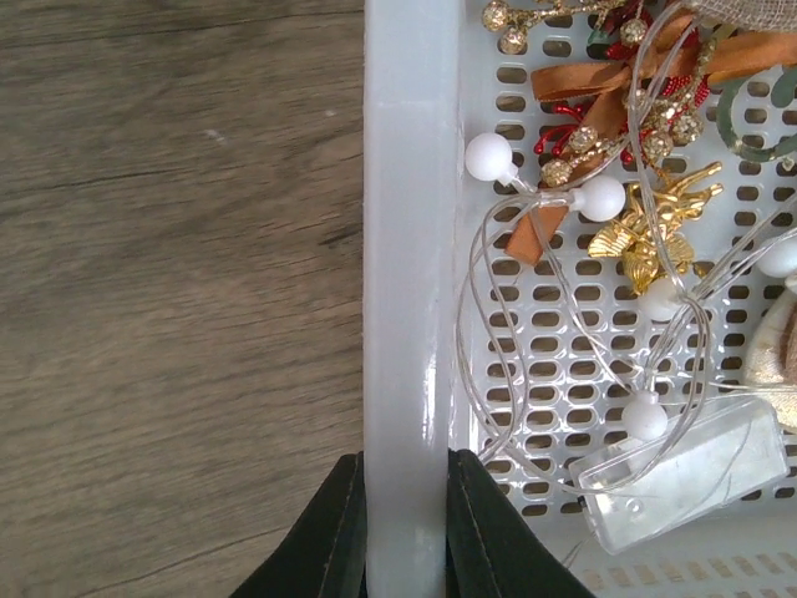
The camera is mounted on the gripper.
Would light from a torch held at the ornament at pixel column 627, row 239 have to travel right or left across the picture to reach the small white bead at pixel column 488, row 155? left
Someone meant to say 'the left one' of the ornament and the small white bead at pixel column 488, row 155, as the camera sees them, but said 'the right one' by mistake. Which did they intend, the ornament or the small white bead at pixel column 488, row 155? the small white bead
